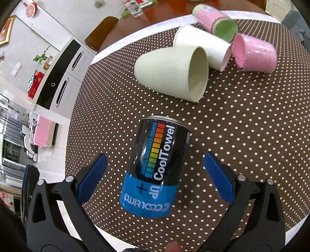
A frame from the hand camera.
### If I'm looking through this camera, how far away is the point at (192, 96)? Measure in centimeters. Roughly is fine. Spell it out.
Seventeen centimetres

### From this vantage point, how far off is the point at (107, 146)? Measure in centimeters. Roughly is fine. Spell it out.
Twenty-three centimetres

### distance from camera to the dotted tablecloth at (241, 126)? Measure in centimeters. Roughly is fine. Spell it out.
Fourteen centimetres

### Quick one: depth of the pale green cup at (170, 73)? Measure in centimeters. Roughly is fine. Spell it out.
Fourteen centimetres

